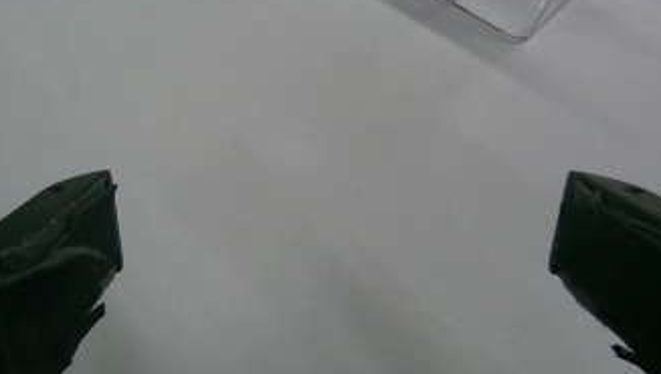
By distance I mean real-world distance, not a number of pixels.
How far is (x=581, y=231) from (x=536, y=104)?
14.1cm

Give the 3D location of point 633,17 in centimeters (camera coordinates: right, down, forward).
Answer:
(15.5, -8.8, 23.5)

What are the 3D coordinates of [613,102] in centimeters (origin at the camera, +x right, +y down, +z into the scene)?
(12.9, -3.9, 21.1)

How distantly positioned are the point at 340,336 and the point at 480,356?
1.91 inches

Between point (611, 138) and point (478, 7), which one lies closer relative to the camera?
point (611, 138)

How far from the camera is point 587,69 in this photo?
0.717ft

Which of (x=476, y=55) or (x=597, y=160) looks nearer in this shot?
(x=597, y=160)

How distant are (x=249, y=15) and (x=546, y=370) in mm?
206

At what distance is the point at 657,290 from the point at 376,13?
19.4 centimetres

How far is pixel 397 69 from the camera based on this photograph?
21.5cm

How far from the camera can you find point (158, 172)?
186mm

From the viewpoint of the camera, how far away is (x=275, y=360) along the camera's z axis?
0.156 metres

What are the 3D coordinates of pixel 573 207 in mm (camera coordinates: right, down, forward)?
(45, 4, 86)

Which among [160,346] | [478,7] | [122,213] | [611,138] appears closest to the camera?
[160,346]

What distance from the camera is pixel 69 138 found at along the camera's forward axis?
0.631ft

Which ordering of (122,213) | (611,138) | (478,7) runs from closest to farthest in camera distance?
(122,213), (611,138), (478,7)

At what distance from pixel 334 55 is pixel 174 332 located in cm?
14.5

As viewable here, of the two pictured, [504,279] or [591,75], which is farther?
[591,75]

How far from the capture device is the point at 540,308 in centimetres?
16.9

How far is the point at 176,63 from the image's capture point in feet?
0.698

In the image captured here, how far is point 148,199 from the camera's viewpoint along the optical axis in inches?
7.10

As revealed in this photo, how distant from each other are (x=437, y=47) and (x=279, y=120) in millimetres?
89

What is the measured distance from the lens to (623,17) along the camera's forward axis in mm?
235
